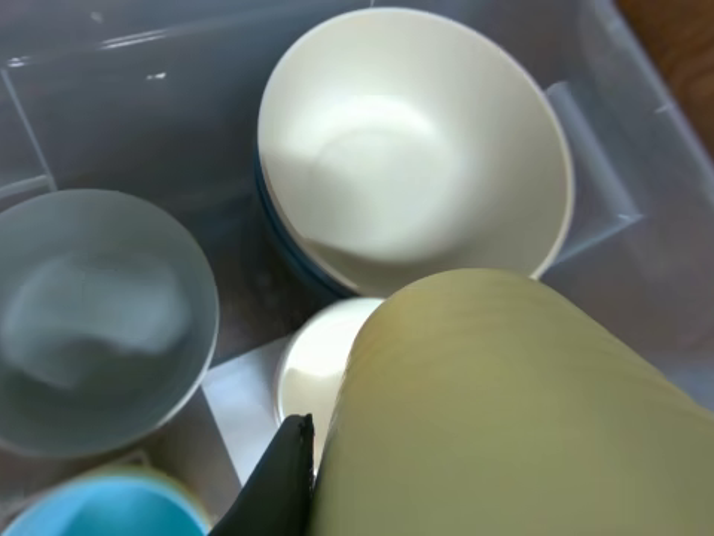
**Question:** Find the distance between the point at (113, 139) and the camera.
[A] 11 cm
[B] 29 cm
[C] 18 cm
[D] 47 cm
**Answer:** B

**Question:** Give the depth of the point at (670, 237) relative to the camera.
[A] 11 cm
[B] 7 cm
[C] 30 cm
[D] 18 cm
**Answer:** C

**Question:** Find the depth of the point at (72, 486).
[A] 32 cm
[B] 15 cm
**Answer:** B

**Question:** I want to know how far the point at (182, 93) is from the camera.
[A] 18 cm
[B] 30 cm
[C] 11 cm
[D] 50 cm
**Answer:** B

